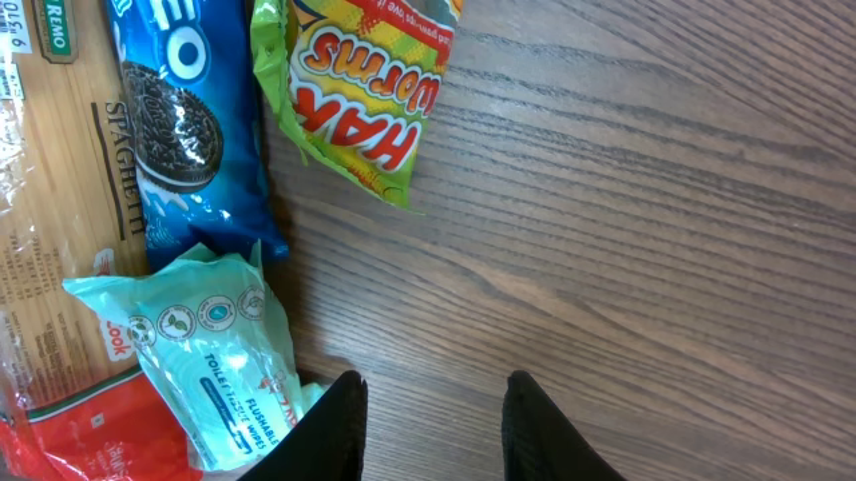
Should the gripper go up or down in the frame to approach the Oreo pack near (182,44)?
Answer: Up
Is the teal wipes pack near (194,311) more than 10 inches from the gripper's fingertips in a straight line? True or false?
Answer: False
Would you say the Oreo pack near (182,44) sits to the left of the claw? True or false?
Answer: True
